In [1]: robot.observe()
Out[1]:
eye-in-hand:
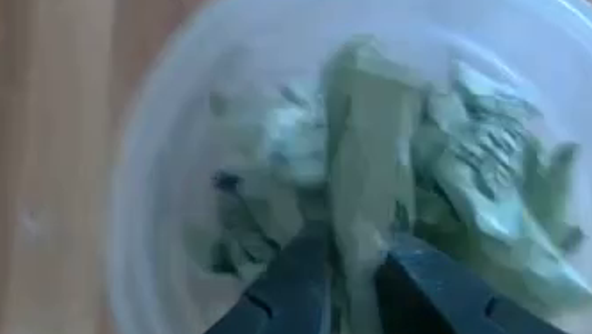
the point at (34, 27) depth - 186 millimeters
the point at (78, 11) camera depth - 188 millimeters
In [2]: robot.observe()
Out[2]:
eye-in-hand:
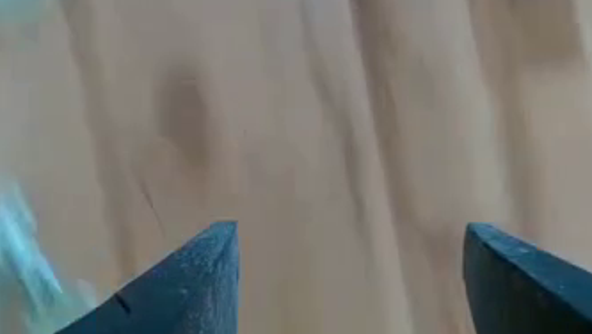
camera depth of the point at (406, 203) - 205 millimeters
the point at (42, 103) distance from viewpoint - 192 millimeters
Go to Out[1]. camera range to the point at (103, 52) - 187 millimeters
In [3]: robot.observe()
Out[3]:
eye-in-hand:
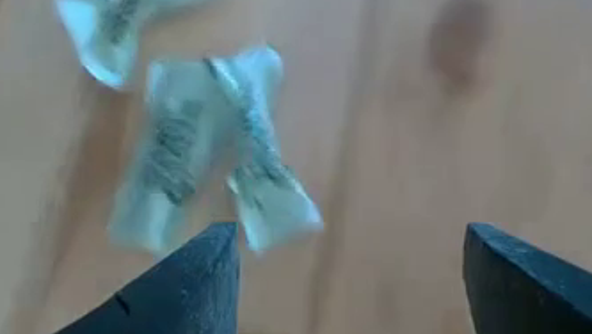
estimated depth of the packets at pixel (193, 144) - 176 millimeters
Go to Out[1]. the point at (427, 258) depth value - 89 millimeters
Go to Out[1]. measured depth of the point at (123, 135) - 178 millimeters
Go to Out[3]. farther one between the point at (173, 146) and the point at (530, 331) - the point at (173, 146)
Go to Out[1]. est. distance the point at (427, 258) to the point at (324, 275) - 17 millimeters
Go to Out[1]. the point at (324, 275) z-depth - 83 millimeters
